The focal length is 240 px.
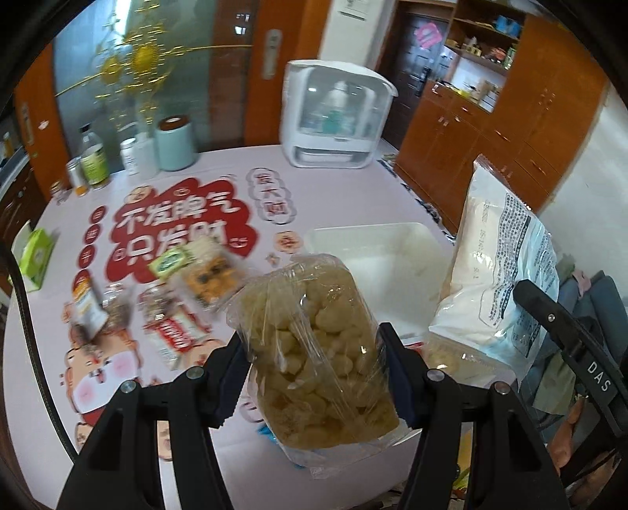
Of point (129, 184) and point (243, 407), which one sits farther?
point (129, 184)

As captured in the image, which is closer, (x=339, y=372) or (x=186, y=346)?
(x=339, y=372)

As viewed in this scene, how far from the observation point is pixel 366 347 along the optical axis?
0.097 meters

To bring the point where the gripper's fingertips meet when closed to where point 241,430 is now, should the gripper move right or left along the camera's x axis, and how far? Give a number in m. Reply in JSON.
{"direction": "left", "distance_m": 0.092}

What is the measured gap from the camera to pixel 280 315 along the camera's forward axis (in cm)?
10.1

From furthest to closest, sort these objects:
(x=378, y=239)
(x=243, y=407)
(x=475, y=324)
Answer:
(x=378, y=239) → (x=243, y=407) → (x=475, y=324)

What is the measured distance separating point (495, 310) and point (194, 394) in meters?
0.165

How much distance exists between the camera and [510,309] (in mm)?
121

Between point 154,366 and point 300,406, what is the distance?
0.301 metres

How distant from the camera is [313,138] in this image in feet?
1.766

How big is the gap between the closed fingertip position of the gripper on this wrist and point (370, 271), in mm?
335

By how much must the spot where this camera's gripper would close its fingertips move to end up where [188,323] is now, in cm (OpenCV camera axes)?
(-18.1, 5.0, 18.4)

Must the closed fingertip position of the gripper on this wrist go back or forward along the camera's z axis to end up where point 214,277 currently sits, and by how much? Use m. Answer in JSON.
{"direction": "forward", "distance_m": 0.203}

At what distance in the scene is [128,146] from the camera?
43.9 cm

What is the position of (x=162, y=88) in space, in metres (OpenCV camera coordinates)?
(-0.407, -0.481, 0.424)

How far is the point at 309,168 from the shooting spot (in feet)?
2.070

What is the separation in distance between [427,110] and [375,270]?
2.010 meters

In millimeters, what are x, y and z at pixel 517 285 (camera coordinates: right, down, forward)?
(137, 13, 118)

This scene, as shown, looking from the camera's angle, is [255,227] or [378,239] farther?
[255,227]

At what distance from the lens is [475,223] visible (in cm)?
13.3

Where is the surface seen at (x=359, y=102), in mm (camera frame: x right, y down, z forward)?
(121, -418, 506)

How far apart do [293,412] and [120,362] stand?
1.115 feet

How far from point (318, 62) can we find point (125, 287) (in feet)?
2.031

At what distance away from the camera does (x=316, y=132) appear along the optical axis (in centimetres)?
54.3

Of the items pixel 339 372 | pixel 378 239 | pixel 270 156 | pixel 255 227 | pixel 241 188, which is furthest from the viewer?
pixel 270 156

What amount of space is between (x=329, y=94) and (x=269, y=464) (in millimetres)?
737

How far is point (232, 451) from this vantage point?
9.10 inches
